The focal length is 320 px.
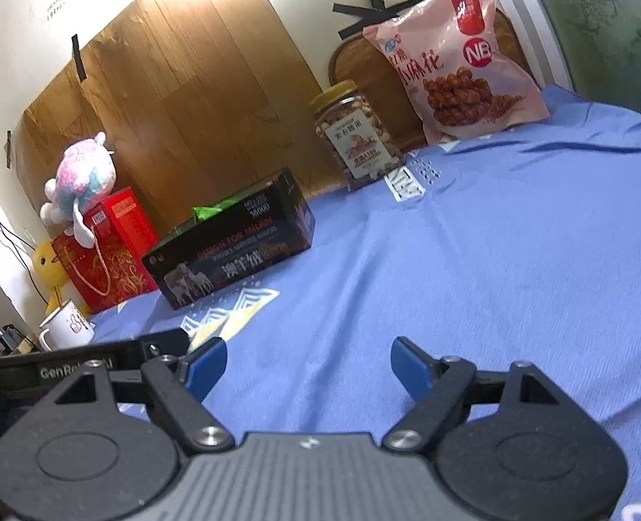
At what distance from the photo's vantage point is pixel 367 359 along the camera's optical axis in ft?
0.600

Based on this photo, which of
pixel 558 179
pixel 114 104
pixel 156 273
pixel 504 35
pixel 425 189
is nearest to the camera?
pixel 558 179

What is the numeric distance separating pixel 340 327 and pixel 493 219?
0.146 metres

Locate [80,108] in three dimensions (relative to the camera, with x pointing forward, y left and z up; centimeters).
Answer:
(50.7, 51.5, 33.2)

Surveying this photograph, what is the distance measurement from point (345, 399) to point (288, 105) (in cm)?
50.6

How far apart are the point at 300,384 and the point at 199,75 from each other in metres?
0.551

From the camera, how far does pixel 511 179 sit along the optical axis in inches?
10.41

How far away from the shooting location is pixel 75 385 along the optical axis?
0.066 meters

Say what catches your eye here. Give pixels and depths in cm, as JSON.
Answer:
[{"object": "yellow duck toy", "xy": [48, 263], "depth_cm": 53.5}]

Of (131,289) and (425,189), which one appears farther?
(131,289)

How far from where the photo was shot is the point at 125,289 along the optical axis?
0.558 metres

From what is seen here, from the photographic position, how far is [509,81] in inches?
13.14

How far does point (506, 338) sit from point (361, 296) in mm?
110

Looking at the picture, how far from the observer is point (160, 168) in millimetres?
579

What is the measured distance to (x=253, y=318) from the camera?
0.287m

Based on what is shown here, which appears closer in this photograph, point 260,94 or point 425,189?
point 425,189

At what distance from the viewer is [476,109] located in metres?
0.383

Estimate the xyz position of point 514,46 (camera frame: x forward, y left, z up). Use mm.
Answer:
(446, -378, 410)
